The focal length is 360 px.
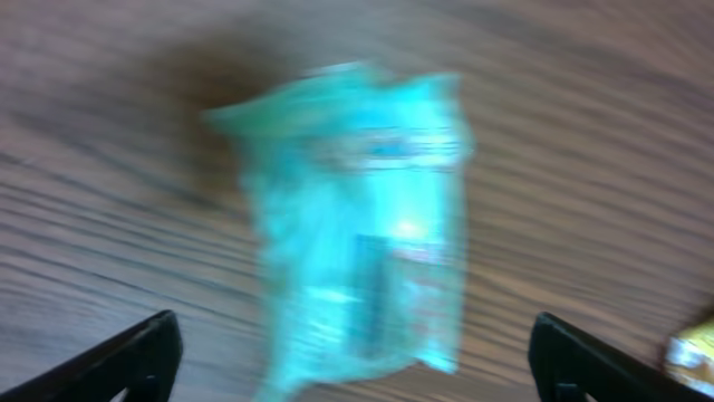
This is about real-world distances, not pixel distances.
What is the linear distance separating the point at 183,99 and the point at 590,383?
0.135 metres

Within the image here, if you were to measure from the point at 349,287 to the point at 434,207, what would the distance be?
48 mm

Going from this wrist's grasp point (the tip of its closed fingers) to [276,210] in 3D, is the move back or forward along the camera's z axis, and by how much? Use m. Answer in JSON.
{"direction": "forward", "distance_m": 0.042}

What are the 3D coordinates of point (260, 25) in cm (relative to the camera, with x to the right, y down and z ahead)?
(-3.1, -5.9, 12.1)

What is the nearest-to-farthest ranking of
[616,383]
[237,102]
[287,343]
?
1. [616,383]
2. [237,102]
3. [287,343]

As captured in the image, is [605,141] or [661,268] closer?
[605,141]

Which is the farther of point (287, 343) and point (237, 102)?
point (287, 343)

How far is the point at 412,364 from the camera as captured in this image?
0.170m

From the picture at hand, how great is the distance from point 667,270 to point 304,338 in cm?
20.0

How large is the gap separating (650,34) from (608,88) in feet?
0.098

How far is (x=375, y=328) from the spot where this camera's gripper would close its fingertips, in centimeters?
6.8

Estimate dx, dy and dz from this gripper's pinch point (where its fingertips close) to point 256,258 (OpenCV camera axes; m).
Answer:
(-0.038, -0.012, 0.045)

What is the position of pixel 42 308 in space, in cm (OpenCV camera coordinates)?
(-10.9, 3.9, 12.6)

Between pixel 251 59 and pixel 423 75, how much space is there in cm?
6.4

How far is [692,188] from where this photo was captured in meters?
0.187

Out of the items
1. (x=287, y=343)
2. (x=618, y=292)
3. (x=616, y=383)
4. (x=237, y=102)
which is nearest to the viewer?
(x=616, y=383)

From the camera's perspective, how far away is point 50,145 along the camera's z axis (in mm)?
115

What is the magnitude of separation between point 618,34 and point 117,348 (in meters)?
0.209

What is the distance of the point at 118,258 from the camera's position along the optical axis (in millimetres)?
128

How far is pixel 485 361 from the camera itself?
18.0 cm

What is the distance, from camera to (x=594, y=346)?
72mm

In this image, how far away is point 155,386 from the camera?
8.4cm

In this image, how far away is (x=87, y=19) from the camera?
4.31 inches

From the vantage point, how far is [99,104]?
116mm

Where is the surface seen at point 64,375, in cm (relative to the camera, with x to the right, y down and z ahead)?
(-4.9, 3.0, 6.1)

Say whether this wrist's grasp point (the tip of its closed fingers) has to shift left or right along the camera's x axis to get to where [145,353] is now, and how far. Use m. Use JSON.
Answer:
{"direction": "left", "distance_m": 0.046}
